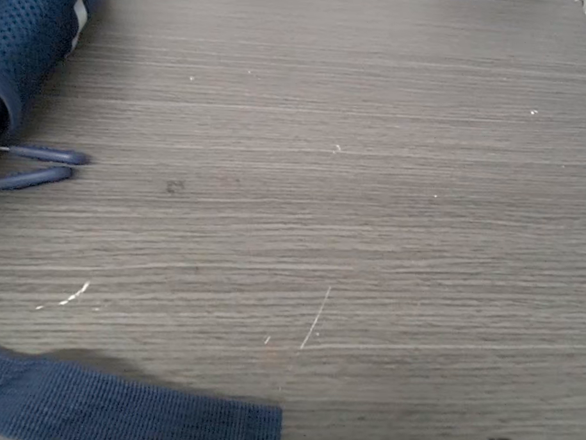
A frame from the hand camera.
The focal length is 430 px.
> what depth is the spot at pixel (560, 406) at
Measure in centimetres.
Approximately 15.9 centimetres.
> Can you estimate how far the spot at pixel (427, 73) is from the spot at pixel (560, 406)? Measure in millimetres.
Approximately 196 millimetres.
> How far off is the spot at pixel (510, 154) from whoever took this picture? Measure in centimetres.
Approximately 24.2 centimetres.
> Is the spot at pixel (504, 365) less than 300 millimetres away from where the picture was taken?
Yes.
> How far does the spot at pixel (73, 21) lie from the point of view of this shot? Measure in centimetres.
Approximately 22.0 centimetres.
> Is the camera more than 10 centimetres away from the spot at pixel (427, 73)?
Yes.
